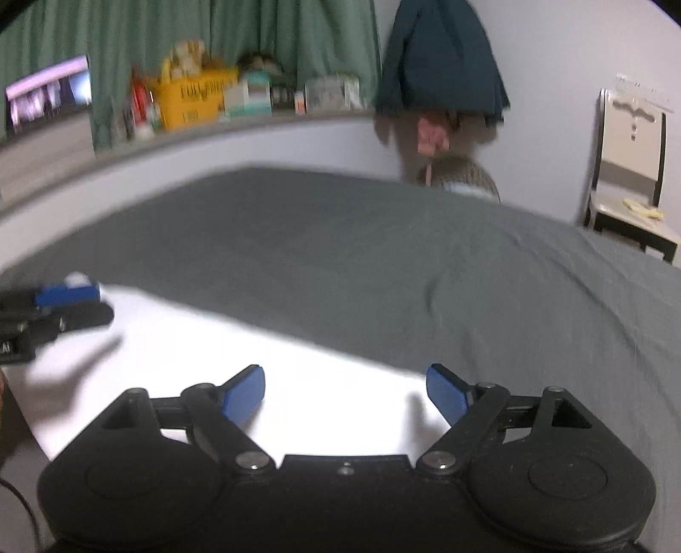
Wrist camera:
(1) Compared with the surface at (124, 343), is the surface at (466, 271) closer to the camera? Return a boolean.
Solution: false
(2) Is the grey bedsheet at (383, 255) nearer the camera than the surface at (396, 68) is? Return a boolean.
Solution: true
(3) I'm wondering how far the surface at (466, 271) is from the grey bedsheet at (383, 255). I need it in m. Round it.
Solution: 0.10 m
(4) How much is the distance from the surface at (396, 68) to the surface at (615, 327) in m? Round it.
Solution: 1.38 m
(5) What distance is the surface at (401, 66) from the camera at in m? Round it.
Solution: 1.13 m
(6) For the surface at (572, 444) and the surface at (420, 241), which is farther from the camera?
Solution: the surface at (420, 241)
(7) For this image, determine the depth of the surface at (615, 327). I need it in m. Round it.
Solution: 0.25 m
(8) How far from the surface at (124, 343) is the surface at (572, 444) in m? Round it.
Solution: 0.32 m
